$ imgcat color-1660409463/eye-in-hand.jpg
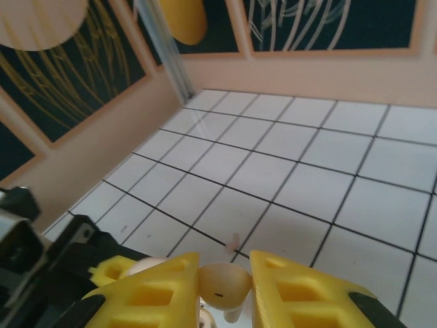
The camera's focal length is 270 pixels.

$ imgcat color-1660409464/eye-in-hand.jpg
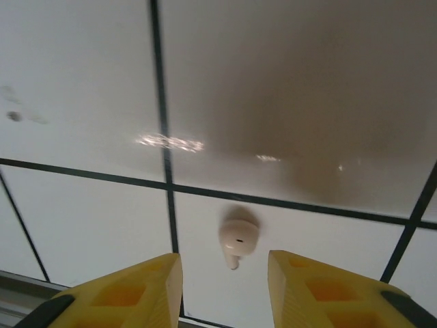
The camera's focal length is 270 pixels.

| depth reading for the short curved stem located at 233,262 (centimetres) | 13 |
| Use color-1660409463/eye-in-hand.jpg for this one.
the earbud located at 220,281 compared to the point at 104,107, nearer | earbud located at 220,281 |
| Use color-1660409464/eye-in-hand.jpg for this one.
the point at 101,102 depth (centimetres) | 11 |
